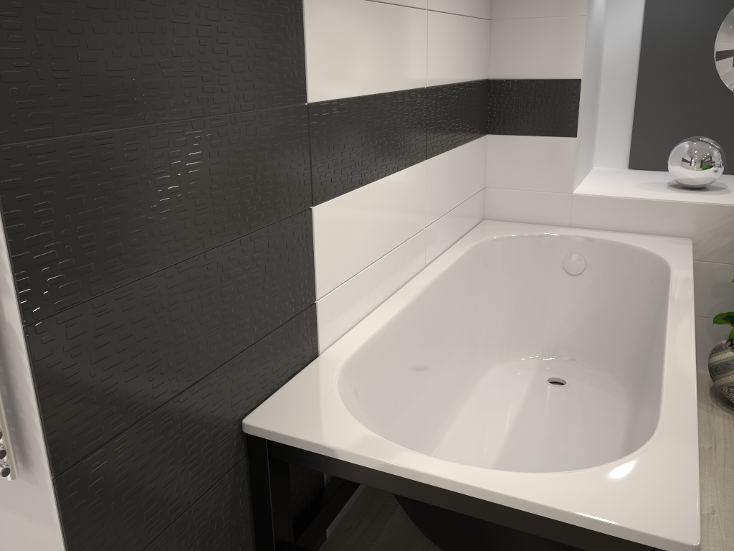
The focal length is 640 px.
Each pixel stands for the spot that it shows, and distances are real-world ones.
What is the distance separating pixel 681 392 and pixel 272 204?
3.80 ft

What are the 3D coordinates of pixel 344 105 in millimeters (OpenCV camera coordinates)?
(-66, -438, 1865)

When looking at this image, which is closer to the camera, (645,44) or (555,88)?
(555,88)

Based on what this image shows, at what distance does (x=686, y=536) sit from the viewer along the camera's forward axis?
1.16 metres

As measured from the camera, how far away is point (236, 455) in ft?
5.14

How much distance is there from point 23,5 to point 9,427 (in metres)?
0.68

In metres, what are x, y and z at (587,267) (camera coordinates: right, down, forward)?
(1.07, 0.06, 3.10)

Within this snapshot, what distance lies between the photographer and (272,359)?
1.66m

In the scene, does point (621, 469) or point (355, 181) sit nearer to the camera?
point (621, 469)

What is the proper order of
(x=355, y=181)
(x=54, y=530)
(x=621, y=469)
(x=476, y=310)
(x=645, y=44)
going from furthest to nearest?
(x=645, y=44)
(x=476, y=310)
(x=355, y=181)
(x=621, y=469)
(x=54, y=530)

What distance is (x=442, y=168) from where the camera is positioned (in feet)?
8.95

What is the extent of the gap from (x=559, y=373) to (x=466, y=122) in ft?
4.24

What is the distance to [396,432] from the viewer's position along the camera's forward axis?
2188 millimetres

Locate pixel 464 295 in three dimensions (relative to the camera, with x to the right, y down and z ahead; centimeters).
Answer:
(44, 18, 285)

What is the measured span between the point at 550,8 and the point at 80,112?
2549mm

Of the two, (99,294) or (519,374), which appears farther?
(519,374)

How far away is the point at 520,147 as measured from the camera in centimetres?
324

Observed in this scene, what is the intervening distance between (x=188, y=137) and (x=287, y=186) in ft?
1.28

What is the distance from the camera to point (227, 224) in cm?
143

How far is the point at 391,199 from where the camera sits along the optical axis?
2263 mm

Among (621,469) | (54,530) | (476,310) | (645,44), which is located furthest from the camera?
(645,44)

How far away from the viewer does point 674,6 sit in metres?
3.49

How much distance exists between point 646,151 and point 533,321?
1.35 m
